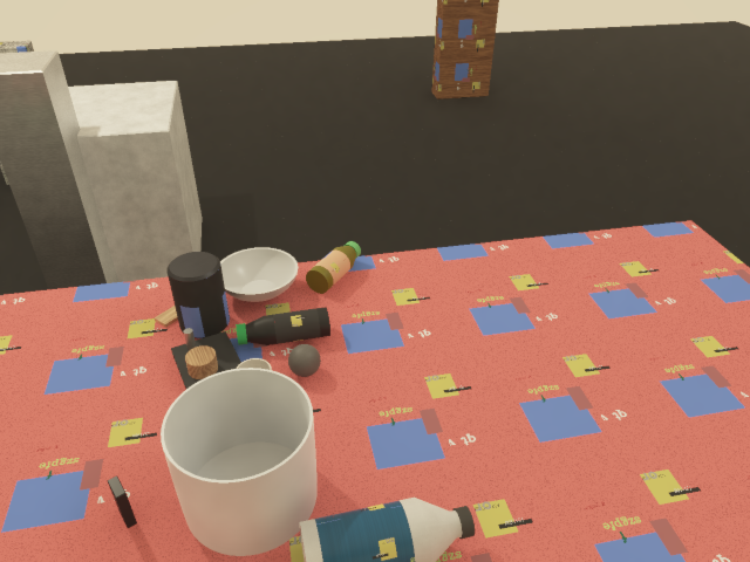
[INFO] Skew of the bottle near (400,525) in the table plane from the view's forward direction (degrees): 76°
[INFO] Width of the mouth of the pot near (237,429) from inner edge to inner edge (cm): 14 cm
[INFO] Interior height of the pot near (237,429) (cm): 12 cm
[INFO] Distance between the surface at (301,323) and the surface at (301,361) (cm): 8 cm
